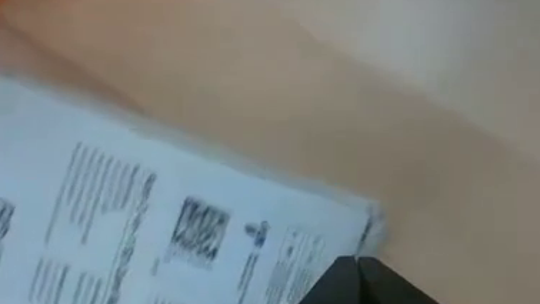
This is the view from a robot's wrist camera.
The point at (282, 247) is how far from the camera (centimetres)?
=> 12.2 centimetres
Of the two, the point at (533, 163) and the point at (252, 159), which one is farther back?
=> The point at (252, 159)
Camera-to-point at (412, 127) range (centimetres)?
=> 12.0 centimetres
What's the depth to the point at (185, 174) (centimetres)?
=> 13.1 centimetres
